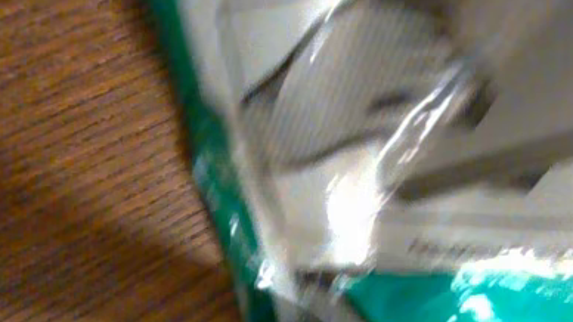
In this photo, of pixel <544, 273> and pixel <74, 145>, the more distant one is pixel <544, 273>.
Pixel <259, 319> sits 3.5 in from the camera.
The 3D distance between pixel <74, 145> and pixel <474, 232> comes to 2.8 in.
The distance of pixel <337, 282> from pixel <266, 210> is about 0.8 in.
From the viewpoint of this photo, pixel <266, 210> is 3.2 in away.
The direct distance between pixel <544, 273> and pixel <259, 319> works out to 2.3 in.
